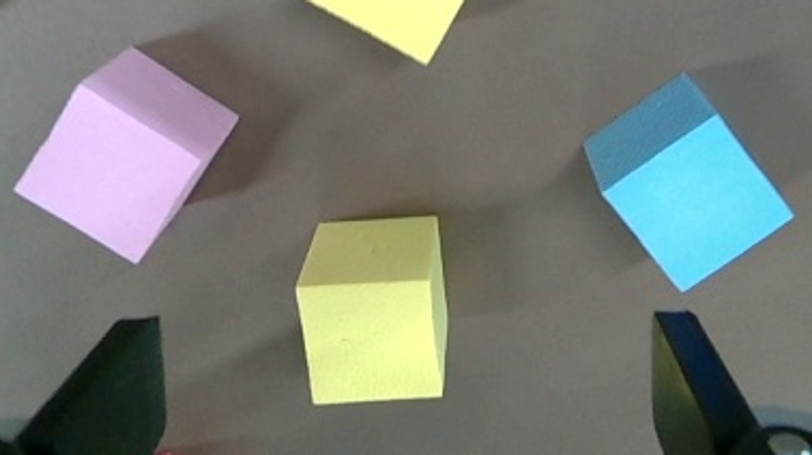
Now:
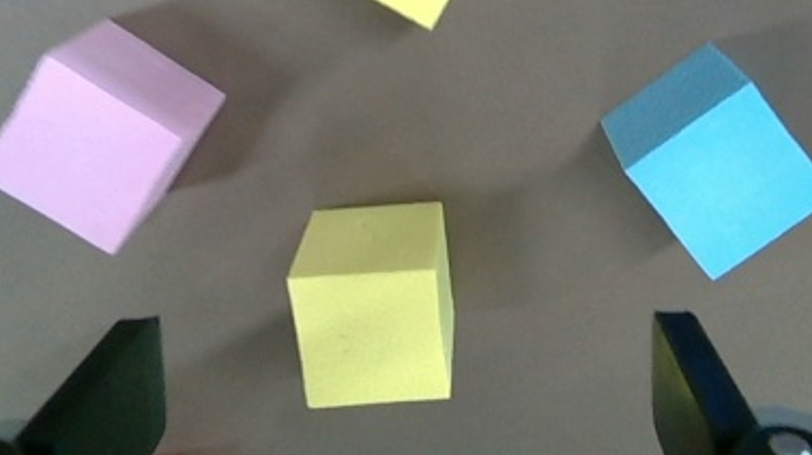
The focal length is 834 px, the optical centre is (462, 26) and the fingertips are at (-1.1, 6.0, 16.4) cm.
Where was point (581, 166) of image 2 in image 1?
[564, 185]
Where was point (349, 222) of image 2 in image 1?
[351, 234]
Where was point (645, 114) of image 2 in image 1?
[622, 139]
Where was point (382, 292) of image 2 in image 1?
[381, 300]
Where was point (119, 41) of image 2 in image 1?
[143, 68]
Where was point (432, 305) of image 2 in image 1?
[427, 312]
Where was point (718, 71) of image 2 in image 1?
[689, 102]
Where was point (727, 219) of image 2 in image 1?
[695, 237]
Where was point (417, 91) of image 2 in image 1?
[415, 115]
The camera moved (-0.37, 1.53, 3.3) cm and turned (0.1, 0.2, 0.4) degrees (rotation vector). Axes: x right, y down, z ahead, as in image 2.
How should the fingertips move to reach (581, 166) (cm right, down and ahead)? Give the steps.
In image 1: (564, 185)
Lens distortion: small
Without the rotation = (564, 185) rotated by (-0.1, -0.2, -0.4) degrees = (562, 186)
Shift in y = 186 − 166 = 20 px
Pixels from centre = 186 − 26 = 160 px
Depth = (focal length × move down − pixels from centre × move ahead) / shift = (834 × 1.53 − 160 × 3.3) / 20 = (1276.02 − 528) / 20 = 748.02 / 20 = 37.4 cm
Right of the camera = (x − centre x) × depth / focal length = (581 − 462) × 37.4 / 834 = 5.3 cm
Down from the camera = (y − centre y) × depth / focal length = (166 − 26) × 37.4 / 834 = 6.3 cm
Offset = (right, down, depth) − fingertips = (5.3, 6.3, 37.4) − (-1.1, 6.0, 16.4) = (6.4, 0.3, 21.0) cm
Is that point where the fingertips would close? no
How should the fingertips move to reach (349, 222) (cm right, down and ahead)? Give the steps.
In image 1: (351, 234)
Lens distortion: small, but the parallax is too slight for a reliable depth
Depth by eye ≈ 37.4 cm
Right of the camera = (x − centre x) × depth / focal length = (349 − 462) × 37.4 / 834 = -5.1 cm
Down from the camera = (y − centre y) × depth / focal length = (222 − 26) × 37.4 / 834 = 8.8 cm
Offset = (right, down, depth) − fingertips = (-5.1, 8.8, 37.4) − (-1.1, 6.0, 16.4) = (-4.0, 2.8, 21.0) cm
Is that point where the fingertips would close? no
